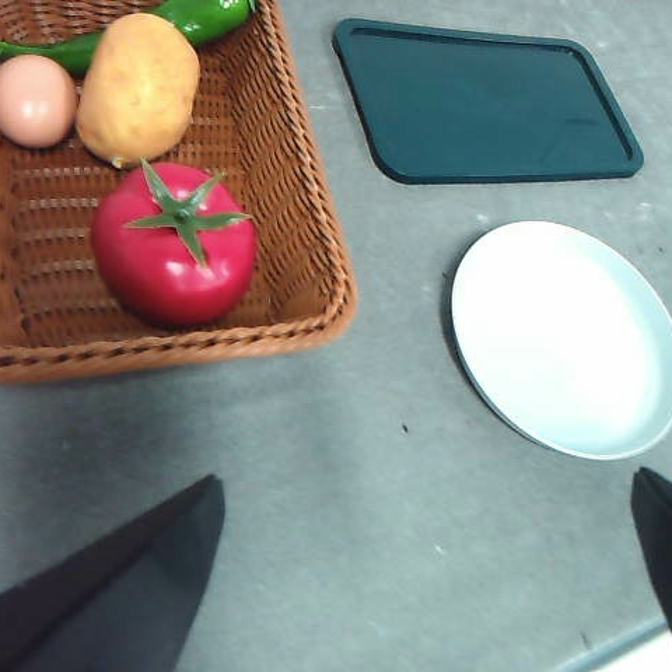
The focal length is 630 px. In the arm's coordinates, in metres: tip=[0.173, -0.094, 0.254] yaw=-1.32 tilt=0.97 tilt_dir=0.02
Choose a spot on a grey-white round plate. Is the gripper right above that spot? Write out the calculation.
Grey-white round plate: at (570, 346)
Spot straight below the gripper: (277, 651)
Error right in the picture ≈ 0.185 m
Error up in the picture ≈ 0.206 m
Picture right, in the arm's axes = (cos(yaw), sin(yaw)) = (cos(-1.32), sin(-1.32)) = (0.248, -0.969)
Picture up, in the arm's axes = (-sin(yaw), cos(yaw)) = (0.969, 0.248)
Move = error right × picture right + error up × picture up = 0.185 × (0.248, -0.969) + 0.206 × (0.969, 0.248) = (0.245, -0.128) m
New position = tip + move = (0.173, -0.094) + (0.245, -0.128) = (0.418, -0.222) m
Length of the move = √(0.245² + (-0.128)²) = 0.276 m
Lined up (within 0.02 m)? 0.276 ≥ 0.02, so no
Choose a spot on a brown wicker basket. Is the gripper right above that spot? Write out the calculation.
Brown wicker basket: at (48, 318)
Spot straight below the gripper: (277, 651)
Error right in the picture ≈ -0.141 m
Error up in the picture ≈ 0.151 m
Picture right, in the arm's axes = (cos(yaw), sin(yaw)) = (cos(-1.32), sin(-1.32)) = (0.248, -0.969)
Picture up, in the arm's axes = (-sin(yaw), cos(yaw)) = (0.969, 0.248)
Move = error right × picture right + error up × picture up = -0.141 × (0.248, -0.969) + 0.151 × (0.969, 0.248) = (0.111, 0.174) m
New position = tip + move = (0.173, -0.094) + (0.111, 0.174) = (0.284, 0.080) m
Length of the move = √(0.111² + 0.174²) = 0.206 m
Lined up (within 0.02 m)? 0.206 ≥ 0.02, so no
